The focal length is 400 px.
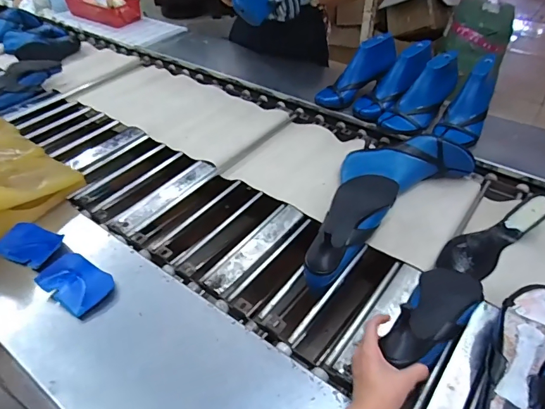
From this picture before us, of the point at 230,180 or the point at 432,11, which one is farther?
the point at 432,11

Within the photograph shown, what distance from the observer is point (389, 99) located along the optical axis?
3.356 ft

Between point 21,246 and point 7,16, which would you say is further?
point 7,16

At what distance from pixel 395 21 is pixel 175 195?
213.1cm

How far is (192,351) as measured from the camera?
593mm

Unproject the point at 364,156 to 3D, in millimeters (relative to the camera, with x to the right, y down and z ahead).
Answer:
(202, -105, 874)

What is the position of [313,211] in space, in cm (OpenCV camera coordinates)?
(8.5, 1.5, 83.8)

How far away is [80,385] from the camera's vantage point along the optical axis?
560mm

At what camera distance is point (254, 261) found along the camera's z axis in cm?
74.8

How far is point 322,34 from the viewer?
1325 mm

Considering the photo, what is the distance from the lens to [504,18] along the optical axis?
2089mm

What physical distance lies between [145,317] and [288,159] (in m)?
0.518

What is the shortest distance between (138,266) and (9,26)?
4.709 feet

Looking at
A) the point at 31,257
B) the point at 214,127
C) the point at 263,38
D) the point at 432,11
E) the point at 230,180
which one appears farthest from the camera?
the point at 432,11

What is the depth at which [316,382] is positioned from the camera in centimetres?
55.5

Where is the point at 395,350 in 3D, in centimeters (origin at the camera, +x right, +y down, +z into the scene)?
(16.9, 20.1, 54.6)

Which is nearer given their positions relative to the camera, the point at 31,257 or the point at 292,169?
the point at 31,257

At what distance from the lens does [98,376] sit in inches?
22.46

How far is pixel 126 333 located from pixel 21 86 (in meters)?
0.991

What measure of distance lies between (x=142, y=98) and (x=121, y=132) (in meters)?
0.183

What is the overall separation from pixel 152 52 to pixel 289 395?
1.298 meters

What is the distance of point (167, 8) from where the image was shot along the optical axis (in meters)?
1.834

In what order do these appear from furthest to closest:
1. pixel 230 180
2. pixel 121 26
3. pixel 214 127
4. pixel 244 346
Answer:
pixel 121 26 > pixel 214 127 > pixel 230 180 > pixel 244 346
